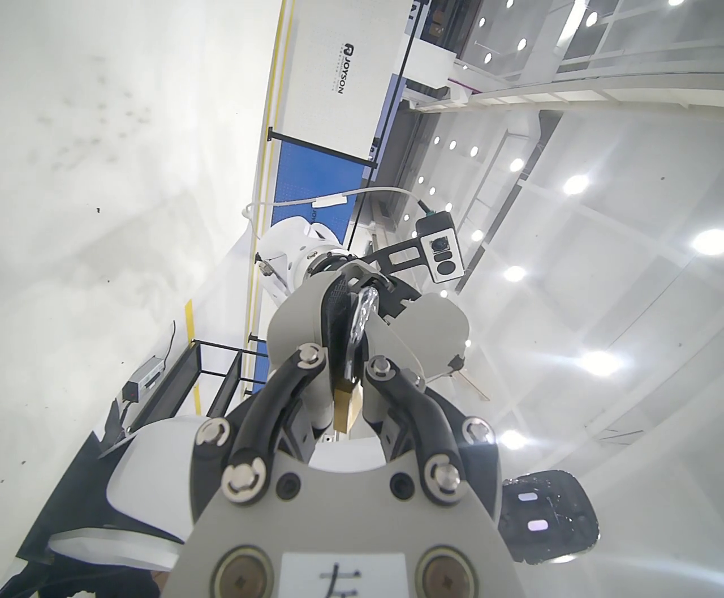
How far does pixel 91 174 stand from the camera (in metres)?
0.190

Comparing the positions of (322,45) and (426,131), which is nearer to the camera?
(322,45)

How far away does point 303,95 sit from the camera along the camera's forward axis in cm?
276.5

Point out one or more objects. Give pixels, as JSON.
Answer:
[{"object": "silver key", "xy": [363, 318]}]

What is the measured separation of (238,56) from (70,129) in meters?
0.308

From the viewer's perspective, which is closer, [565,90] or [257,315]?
[257,315]

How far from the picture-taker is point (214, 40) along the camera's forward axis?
290 mm

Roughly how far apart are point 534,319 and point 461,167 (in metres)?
5.308

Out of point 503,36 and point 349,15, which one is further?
point 503,36

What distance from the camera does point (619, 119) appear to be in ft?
13.797

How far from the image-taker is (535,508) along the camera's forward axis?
1.676 ft

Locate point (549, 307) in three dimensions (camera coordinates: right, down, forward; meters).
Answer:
(3.890, 0.137, 5.215)

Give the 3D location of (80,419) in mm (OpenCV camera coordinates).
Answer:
(-279, 122, 256)

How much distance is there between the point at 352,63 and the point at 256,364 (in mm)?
4500

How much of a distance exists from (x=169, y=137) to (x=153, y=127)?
0.096 feet

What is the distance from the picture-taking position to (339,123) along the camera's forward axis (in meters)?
2.896

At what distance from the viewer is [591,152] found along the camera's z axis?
4675 mm

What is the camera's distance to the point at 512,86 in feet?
20.965
